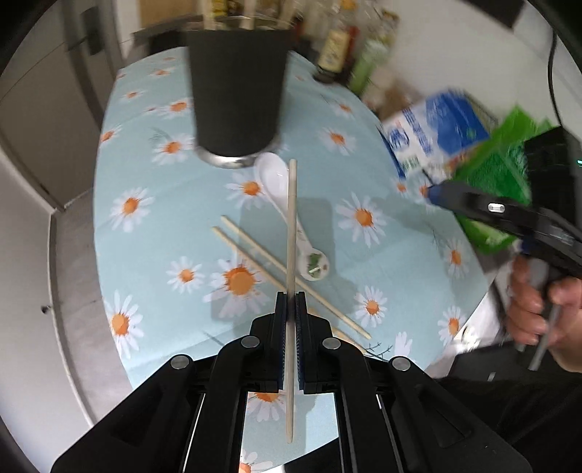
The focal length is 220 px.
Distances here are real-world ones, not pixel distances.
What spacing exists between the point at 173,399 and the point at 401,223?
0.286 metres

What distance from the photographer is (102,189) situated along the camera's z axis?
0.700 feet

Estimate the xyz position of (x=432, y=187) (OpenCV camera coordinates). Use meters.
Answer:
(0.125, -0.050, 0.169)

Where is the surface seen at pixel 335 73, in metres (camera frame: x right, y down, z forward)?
(0.088, -0.344, 0.354)

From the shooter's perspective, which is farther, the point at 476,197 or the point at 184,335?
the point at 184,335

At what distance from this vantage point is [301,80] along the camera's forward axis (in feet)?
1.215

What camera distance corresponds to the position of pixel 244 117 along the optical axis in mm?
201

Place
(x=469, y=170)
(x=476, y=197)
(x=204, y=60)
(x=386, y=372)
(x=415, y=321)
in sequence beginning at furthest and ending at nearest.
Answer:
(x=469, y=170) → (x=415, y=321) → (x=204, y=60) → (x=476, y=197) → (x=386, y=372)

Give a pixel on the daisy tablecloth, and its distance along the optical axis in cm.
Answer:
[153,233], 20.6 cm

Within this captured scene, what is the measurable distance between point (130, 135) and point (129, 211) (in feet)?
0.504

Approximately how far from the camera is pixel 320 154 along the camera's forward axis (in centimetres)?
28.5

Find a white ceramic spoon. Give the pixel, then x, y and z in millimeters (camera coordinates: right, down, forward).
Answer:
[280, 193], at (-13, -54, 239)

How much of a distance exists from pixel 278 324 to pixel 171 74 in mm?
542

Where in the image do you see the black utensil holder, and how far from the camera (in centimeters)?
(236,98), 17.6 centimeters

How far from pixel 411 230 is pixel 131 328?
33.9 centimetres

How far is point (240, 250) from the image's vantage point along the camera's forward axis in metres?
0.216

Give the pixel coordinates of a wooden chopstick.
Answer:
(292, 233)

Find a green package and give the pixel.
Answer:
(498, 175)

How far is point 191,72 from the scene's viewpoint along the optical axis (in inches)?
5.99

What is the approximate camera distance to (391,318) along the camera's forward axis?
213 mm

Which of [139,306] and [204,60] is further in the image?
[139,306]

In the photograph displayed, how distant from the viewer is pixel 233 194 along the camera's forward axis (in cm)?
23.9
